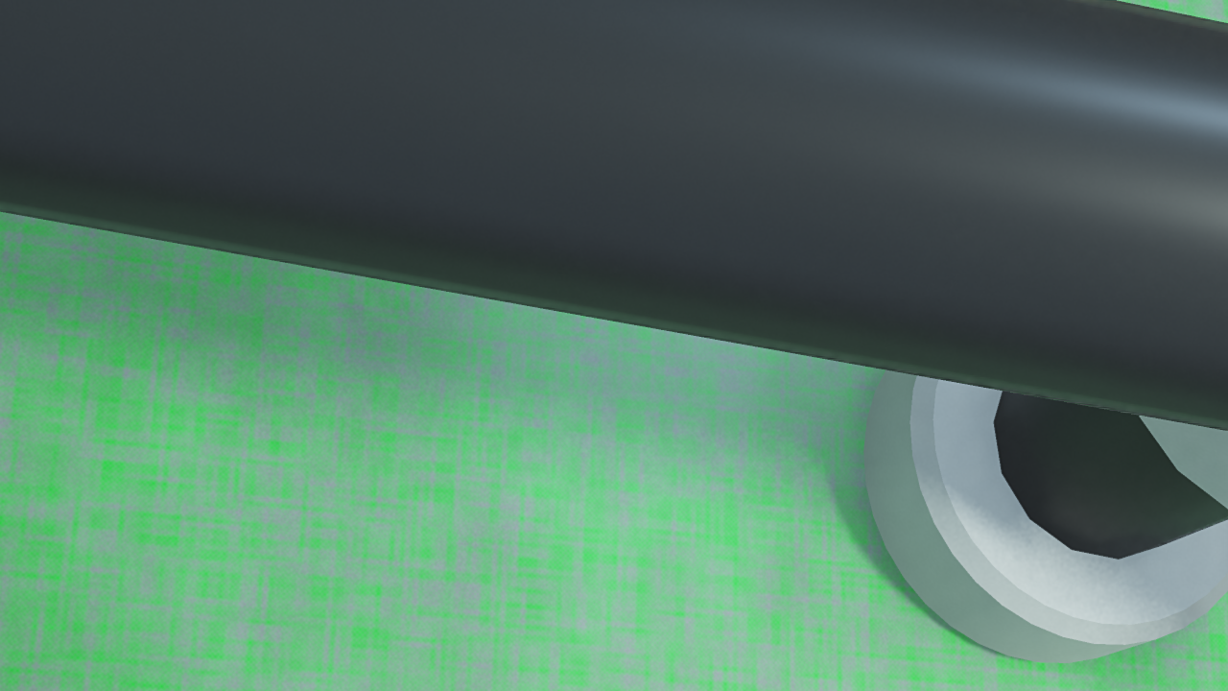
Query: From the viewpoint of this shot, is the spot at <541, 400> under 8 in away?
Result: No
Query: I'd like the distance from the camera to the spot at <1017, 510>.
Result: 18.4 in
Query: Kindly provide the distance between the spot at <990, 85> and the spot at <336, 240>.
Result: 3.3 in
